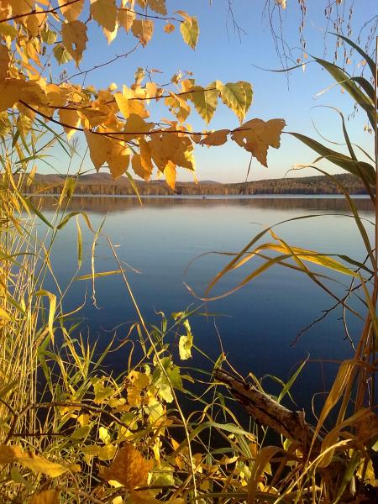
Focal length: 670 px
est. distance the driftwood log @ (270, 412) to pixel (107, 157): 3 feet
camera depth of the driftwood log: 8 feet
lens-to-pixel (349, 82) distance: 7 feet
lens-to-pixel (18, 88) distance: 7 feet
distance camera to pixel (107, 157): 7 feet
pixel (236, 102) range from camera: 8 feet
